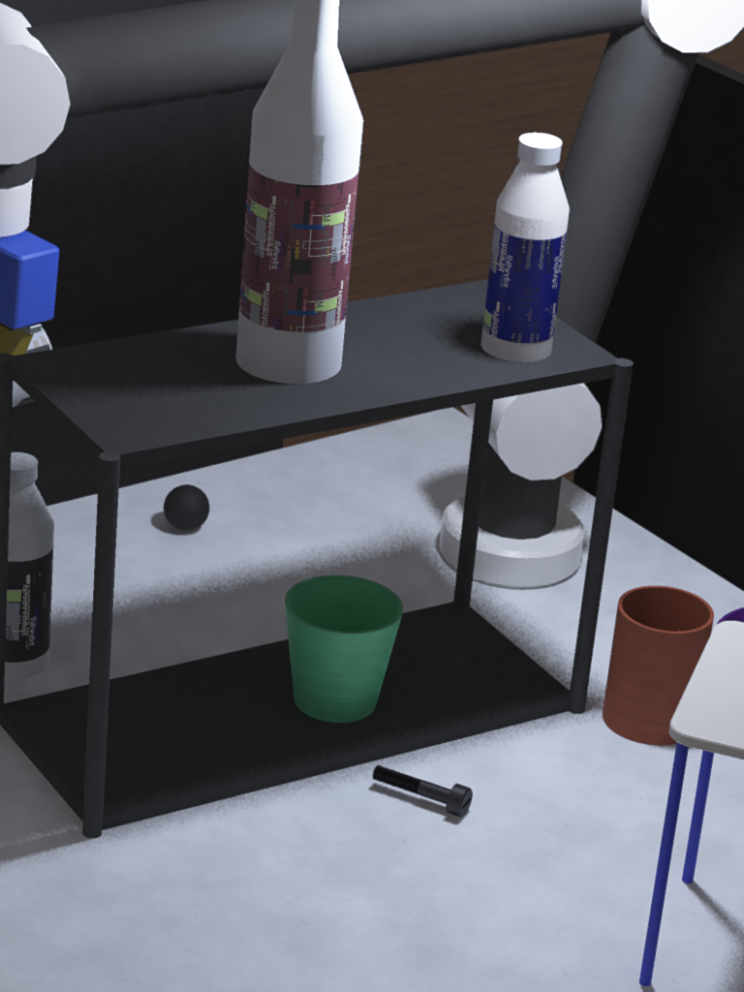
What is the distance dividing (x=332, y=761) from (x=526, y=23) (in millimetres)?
584

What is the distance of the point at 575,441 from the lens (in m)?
2.334

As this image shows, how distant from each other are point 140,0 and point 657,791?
95.3cm

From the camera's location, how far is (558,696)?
2.204 metres

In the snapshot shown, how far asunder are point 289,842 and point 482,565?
0.433 m

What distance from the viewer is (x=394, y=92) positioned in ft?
18.427

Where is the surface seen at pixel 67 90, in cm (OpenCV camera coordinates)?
(-22.2, -29.6, 205.4)

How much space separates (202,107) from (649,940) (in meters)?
1.128

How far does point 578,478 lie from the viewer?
2849 millimetres

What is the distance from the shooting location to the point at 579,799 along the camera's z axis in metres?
2.095

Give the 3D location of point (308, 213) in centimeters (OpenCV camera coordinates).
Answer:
(-4.4, -19.4, 193.4)

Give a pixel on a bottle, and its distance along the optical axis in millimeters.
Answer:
(28, 573), 2140 millimeters

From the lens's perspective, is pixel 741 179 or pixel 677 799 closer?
pixel 677 799

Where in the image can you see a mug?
[653, 660]

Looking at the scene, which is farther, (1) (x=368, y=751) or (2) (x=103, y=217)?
(2) (x=103, y=217)

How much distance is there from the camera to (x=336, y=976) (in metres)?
1.877

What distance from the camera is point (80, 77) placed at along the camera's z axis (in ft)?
6.790

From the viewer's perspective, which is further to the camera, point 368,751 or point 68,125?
point 68,125

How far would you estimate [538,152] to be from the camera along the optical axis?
1997 mm
